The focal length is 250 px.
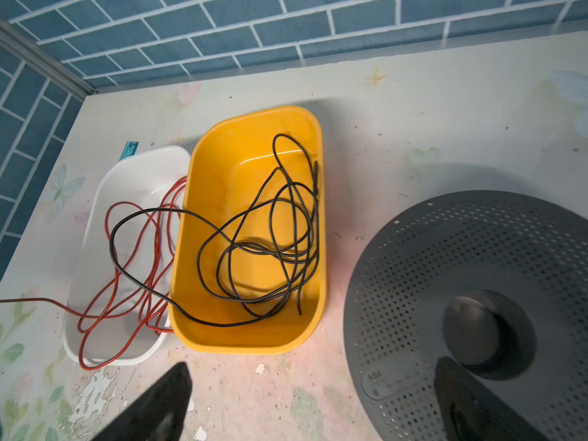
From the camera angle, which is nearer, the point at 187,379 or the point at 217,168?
the point at 187,379

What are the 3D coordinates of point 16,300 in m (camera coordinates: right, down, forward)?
(-0.473, 0.129, 0.454)

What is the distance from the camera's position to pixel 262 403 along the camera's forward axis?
26.1 cm

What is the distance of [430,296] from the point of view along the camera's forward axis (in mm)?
178

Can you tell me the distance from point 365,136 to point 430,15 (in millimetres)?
174

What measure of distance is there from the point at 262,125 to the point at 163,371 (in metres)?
0.314

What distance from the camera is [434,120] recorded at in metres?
0.290

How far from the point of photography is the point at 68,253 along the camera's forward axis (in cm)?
45.9

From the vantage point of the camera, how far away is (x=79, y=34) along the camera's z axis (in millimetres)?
510

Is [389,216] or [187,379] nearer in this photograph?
[187,379]

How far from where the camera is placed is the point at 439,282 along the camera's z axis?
17.9 centimetres

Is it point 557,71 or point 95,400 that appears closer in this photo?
point 557,71

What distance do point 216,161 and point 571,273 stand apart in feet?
1.159

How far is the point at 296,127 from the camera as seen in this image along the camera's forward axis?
1.011ft

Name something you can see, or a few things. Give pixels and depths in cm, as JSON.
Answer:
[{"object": "grey spool", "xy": [486, 248], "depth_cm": 17.4}]

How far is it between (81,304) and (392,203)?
1.310ft

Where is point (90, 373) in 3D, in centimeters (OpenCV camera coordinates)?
(-28.3, 20.1, 35.8)

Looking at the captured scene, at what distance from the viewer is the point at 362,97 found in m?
0.337
